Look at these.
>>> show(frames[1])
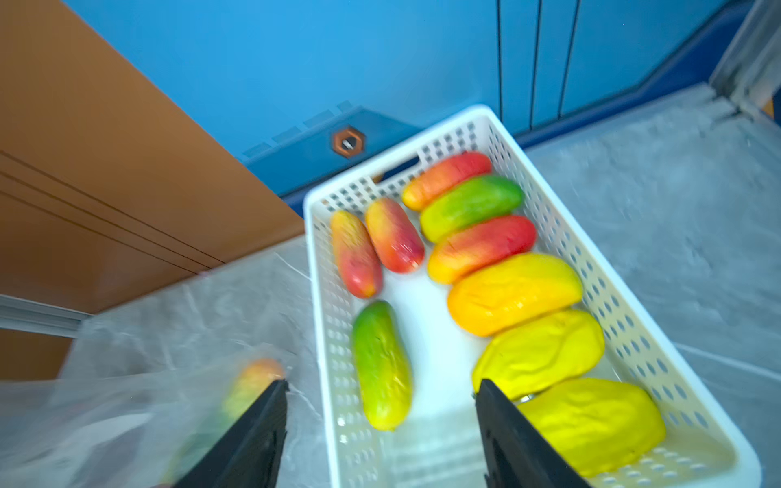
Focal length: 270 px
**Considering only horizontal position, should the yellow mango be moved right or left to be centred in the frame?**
Left.

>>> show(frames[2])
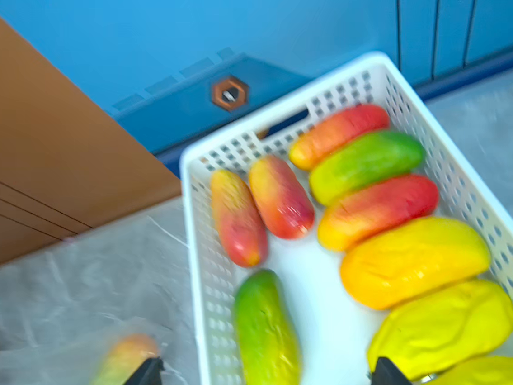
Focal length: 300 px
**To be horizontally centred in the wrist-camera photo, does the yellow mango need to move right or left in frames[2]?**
Left.

